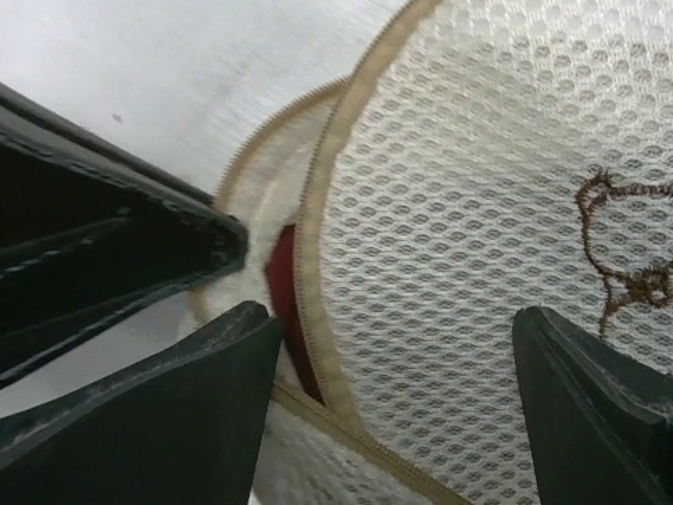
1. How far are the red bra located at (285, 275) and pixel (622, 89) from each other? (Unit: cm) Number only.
9.5
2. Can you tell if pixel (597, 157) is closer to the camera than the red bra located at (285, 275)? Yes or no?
yes
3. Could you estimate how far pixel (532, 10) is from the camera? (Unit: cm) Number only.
12.8
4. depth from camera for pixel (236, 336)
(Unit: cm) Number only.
12.3
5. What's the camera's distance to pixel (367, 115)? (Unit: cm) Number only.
14.4
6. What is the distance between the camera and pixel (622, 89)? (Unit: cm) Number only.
12.5
